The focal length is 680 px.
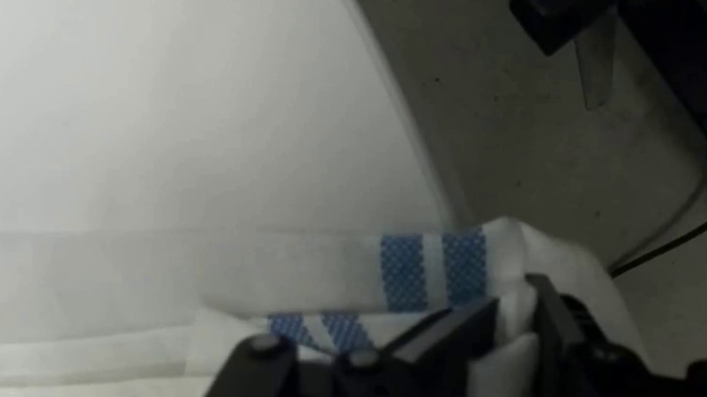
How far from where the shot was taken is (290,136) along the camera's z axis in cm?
18.1

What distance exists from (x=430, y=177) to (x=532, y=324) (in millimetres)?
45

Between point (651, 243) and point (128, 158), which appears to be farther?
point (651, 243)

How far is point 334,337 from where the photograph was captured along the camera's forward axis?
17.5 cm

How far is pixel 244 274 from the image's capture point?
18.7 centimetres

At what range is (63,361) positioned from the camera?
21.2 cm

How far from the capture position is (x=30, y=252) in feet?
0.705

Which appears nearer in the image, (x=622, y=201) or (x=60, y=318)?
(x=60, y=318)

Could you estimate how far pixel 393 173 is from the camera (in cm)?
17.3

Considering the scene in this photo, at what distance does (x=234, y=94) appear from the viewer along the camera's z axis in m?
0.187

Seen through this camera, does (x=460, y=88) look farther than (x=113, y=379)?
Yes

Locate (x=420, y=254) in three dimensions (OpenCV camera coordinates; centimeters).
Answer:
(1.7, 1.4, 16.7)

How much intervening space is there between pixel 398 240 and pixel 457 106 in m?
0.782

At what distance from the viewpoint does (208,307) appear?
0.192 metres

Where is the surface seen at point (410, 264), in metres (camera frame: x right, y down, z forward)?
(0.014, 0.016, 0.168)

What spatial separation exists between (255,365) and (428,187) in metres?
0.070

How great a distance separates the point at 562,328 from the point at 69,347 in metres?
0.150
